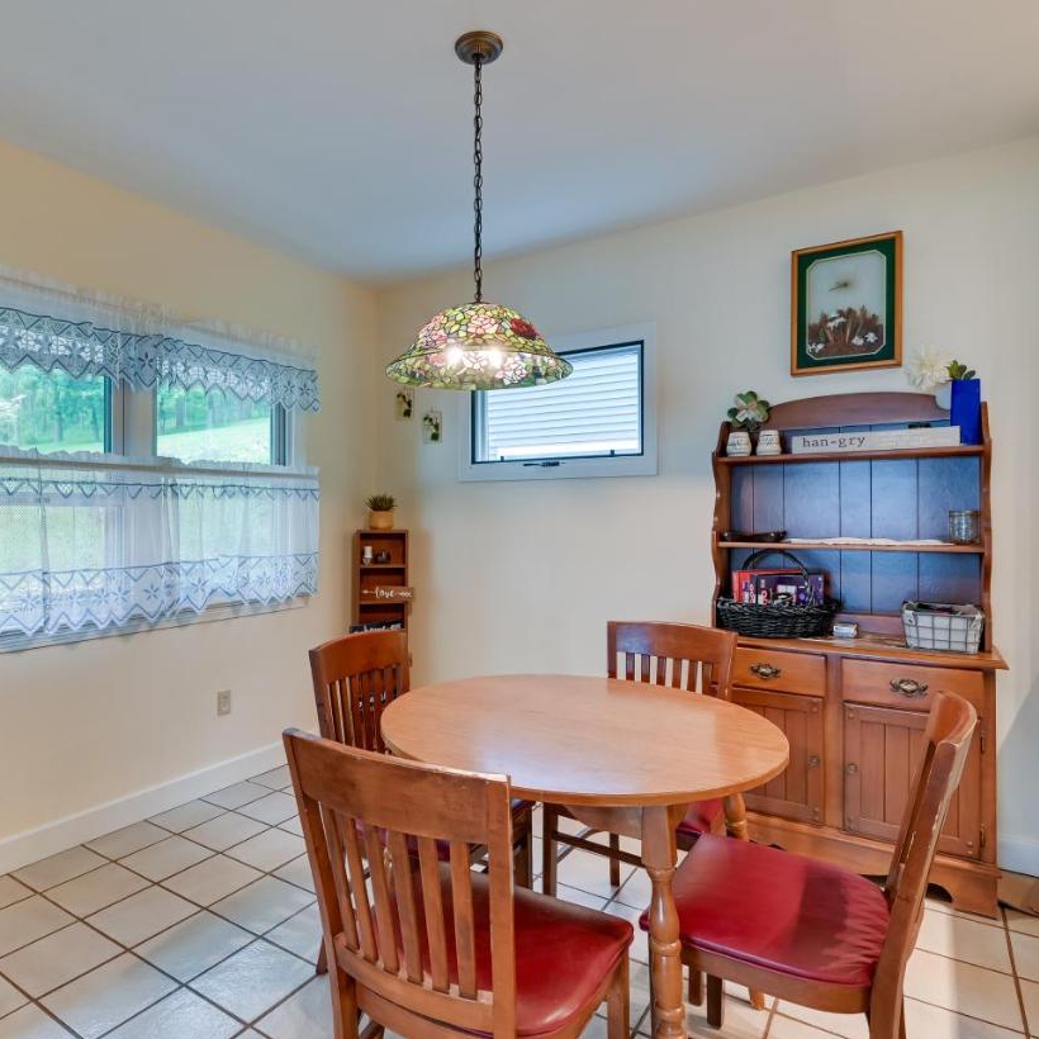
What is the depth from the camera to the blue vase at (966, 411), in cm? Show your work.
Opposite edges: (966, 378), (966, 445)
Real span parallel to the image plane ≈ 23.8 cm
Span in the image = 445 - 378 = 67 px
Focal length ≈ 710 px
Distance from the camera = focal length · real span / span in the image = 710 · 23.8 / 67 = 252.2 cm
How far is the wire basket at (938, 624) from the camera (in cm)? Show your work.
Opposite edges: (902, 624), (984, 629)
Real span parallel to the image plane ≈ 28.4 cm
Span in the image = √((984 - 902)² + (629 - 624)²) = 82 px
Distance from the camera = focal length · real span / span in the image = 710 · 28.4 / 82 = 245.9 cm
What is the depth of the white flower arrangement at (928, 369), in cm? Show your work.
Opposite edges: (903, 369), (948, 370)
Real span parallel to the image plane ≈ 16.6 cm
Span in the image = √((948 - 903)² + (370 - 369)²) = 45 px
Distance from the camera = focal length · real span / span in the image = 710 · 16.6 / 45 = 261.9 cm
